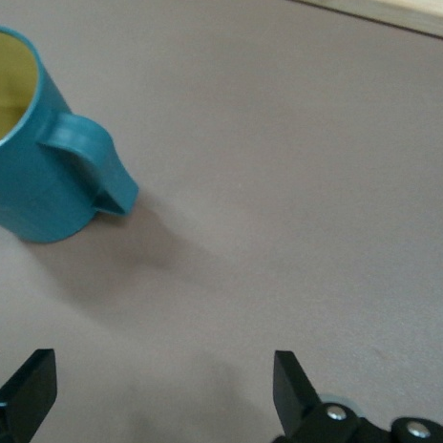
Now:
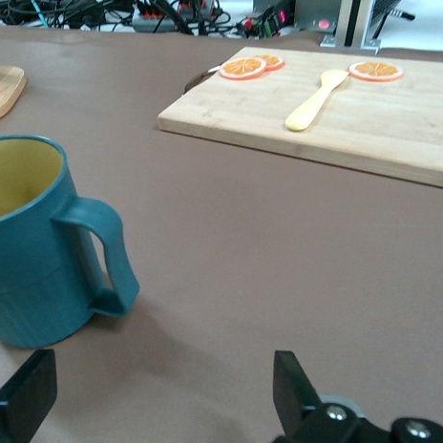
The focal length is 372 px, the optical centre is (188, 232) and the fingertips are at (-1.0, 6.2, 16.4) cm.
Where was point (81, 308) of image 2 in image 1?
[85, 208]
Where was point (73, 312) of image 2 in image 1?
[77, 214]
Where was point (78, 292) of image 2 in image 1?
[79, 196]
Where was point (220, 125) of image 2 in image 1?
out of view
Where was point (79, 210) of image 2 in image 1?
[64, 131]
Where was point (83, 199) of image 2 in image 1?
[67, 115]
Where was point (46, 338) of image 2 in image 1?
[57, 235]
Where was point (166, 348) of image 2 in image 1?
[167, 243]
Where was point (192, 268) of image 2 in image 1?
[193, 158]
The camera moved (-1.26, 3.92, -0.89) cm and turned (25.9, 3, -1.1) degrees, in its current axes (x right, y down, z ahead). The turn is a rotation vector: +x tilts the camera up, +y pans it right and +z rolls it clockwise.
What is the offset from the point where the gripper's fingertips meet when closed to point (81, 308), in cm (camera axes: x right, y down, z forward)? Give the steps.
In image 1: (85, 208)
Lens distortion: small
With the camera's turn undone = (85, 208) rotated by (-25.9, -3, 1.1) degrees = (53, 383)
Shift in y = 383 - 308 = 75 px
Pixels from centre = 383 - 232 = 151 px
Depth = (focal length × move down - pixels from centre × move ahead) / shift = (372 × 3.92 - 151 × (-0.89)) / 75 = (1458.24 - (-134.39)) / 75 = 1592.63 / 75 = 21.2 cm
Right of the camera = (x - centre x) × depth / focal length = (81 - 188) × 21.2 / 372 = -6.1 cm
Down from the camera = (y - centre y) × depth / focal length = (308 - 232) × 21.2 / 372 = 4.3 cm
Offset = (right, down, depth) - fingertips = (-6.1, 4.3, 21.2) - (-1.0, 6.2, 16.4) = (-5.1, -1.9, 4.8) cm
Between the fingers? no
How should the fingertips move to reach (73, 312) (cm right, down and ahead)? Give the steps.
In image 1: (77, 214)
Lens distortion: small
With the camera's turn undone = (77, 214) rotated by (-25.9, -3, 1.1) degrees = (43, 390)
Shift in y = 390 - 312 = 78 px
Pixels from centre = 390 - 232 = 158 px
Depth = (focal length × move down - pixels from centre × move ahead) / shift = (372 × 3.92 - 158 × (-0.89)) / 78 = (1458.24 - (-140.62)) / 78 = 1598.86 / 78 = 20.5 cm
Right of the camera = (x - centre x) × depth / focal length = (73 - 188) × 20.5 / 372 = -6.3 cm
Down from the camera = (y - centre y) × depth / focal length = (312 - 232) × 20.5 / 372 = 4.4 cm
Offset = (right, down, depth) - fingertips = (-6.3, 4.4, 20.5) - (-1.0, 6.2, 16.4) = (-5.3, -1.8, 4.1) cm
Between the fingers? no
